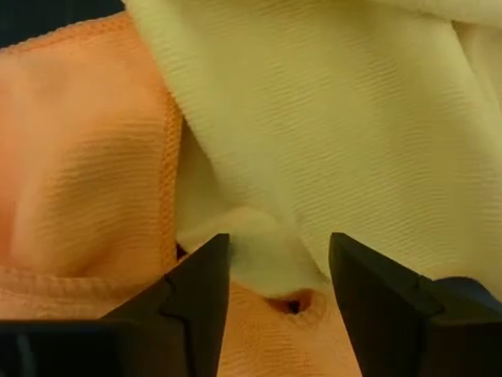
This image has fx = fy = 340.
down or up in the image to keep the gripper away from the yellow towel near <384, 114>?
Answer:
Down.
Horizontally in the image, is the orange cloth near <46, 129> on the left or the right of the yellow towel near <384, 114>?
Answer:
Left.
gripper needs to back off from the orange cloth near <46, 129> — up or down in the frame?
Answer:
Down.
